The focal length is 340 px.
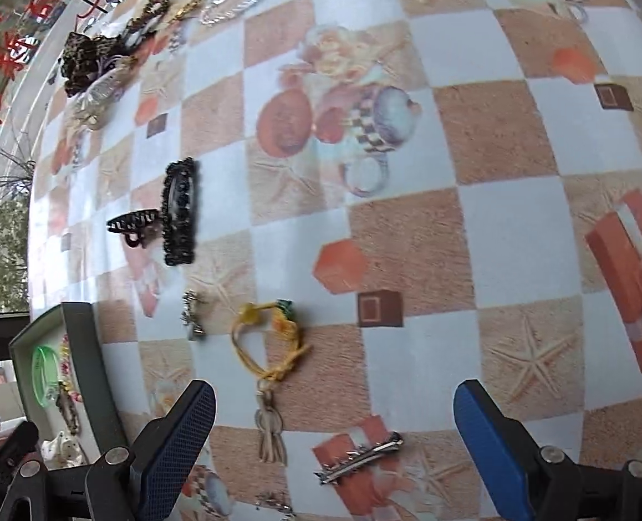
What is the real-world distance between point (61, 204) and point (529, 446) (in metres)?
0.47

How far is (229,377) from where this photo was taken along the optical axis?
218 mm

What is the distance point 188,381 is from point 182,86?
0.828ft

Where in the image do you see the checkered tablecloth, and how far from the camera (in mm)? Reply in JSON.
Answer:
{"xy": [453, 226], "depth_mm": 174}

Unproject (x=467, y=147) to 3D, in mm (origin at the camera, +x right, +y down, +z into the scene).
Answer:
(82, -66, 174)

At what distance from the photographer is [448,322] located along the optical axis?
0.561ft

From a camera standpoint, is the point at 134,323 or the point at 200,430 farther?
the point at 134,323

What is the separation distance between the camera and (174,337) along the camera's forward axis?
23.9 cm

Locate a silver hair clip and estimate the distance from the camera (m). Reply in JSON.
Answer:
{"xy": [358, 460], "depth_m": 0.176}

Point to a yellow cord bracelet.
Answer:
[270,343]

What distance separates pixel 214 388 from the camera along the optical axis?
222mm

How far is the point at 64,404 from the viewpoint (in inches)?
11.67

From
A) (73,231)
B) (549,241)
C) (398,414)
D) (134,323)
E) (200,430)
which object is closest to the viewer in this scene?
(200,430)

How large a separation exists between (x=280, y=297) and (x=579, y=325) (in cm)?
17.7

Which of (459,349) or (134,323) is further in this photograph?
(134,323)

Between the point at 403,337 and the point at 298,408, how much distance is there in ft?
0.26

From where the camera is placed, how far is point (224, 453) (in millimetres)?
216

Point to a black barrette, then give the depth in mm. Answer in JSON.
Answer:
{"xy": [179, 213], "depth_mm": 236}

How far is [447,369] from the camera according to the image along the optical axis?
0.17 metres

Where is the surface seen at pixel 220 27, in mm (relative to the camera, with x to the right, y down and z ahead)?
(-94, -221, 256)

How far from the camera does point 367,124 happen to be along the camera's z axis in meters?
0.20

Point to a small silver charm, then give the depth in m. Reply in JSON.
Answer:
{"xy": [193, 316], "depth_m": 0.232}
